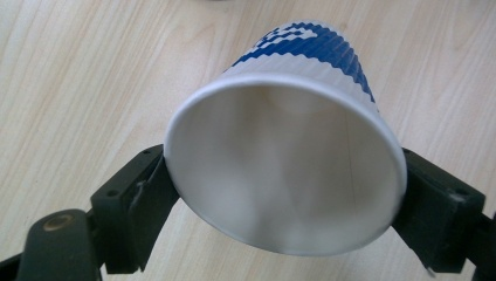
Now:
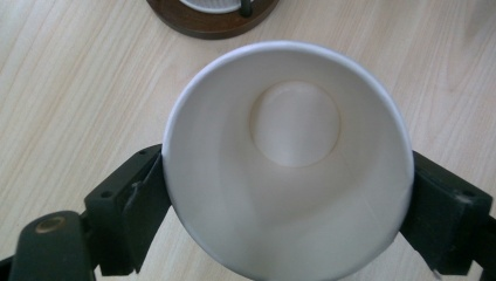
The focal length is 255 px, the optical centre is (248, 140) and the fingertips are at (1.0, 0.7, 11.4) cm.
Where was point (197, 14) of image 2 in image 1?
out of view
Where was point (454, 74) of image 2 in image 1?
[461, 32]
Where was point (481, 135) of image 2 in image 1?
[485, 93]
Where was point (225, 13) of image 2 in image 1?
out of view
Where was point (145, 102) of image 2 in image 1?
[154, 63]
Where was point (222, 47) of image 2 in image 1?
[229, 8]
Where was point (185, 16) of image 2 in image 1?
out of view
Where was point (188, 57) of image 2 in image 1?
[195, 18]
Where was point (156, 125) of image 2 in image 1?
[165, 86]
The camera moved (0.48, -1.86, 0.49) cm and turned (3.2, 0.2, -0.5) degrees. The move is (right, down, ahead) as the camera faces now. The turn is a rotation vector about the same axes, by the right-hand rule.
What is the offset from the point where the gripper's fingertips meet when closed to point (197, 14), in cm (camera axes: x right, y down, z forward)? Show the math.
In image 1: out of view, so can't triangulate
Estimated depth ≈ 17.4 cm
Right of the camera = (x - centre x) * depth / focal length = (197 - 248) * 17.4 / 255 = -3.5 cm
Down from the camera = (y - centre y) * depth / focal length = (14 - 140) * 17.4 / 255 = -8.6 cm
From the fingertips = (right, down, depth) - fingertips = (-3.5, -8.6, 17.4) - (1.0, 0.7, 11.4) = (-4.5, -9.3, 6.0) cm
Between the fingers? no
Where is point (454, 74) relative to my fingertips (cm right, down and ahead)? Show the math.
In image 1: (461, 32)
Lens distortion: small
Corrected for the turn = (461, 32) rotated by (-3.2, -0.2, 0.5) degrees = (456, 51)
Parallax in y = 51 - 74 = -23 px
Pixels from centre = 51 - 140 = -89 px
Depth = (focal length * move down - pixels from centre * move ahead) / parallax = (255 * (-1.86) - (-89) * 0.49) / (-23) = (-474.3 - (-43.61)) / (-23) = -430.69 / (-23) = 18.7 cm
Right of the camera ≈ 15.3 cm
Down from the camera ≈ -4.9 cm
From the fingertips = (right, down, depth) - fingertips = (15.3, -4.9, 18.7) - (1.0, 0.7, 11.4) = (14.3, -5.6, 7.3) cm
Between the fingers? no
